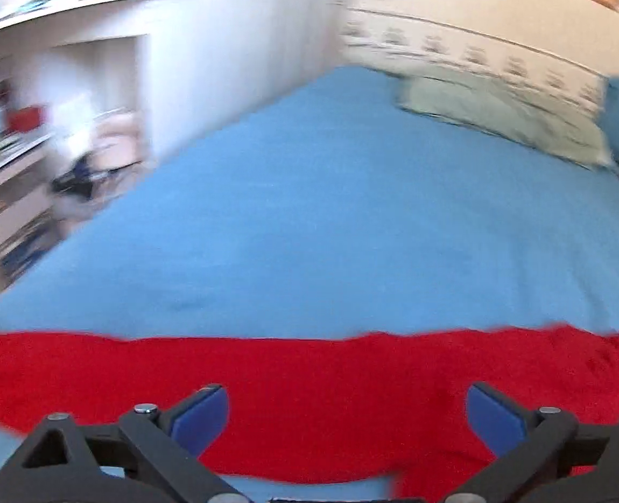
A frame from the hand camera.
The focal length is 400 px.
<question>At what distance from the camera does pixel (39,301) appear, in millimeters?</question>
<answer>Approx. 358 mm</answer>
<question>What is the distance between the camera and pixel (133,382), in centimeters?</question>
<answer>Approx. 30.0 cm</answer>
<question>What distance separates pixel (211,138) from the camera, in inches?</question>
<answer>Approx. 28.9 in</answer>
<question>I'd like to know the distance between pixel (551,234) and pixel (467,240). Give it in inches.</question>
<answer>Approx. 7.4 in</answer>
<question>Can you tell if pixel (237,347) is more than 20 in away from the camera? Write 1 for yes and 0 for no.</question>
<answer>0</answer>
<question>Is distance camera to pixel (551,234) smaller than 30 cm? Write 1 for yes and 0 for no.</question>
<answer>0</answer>
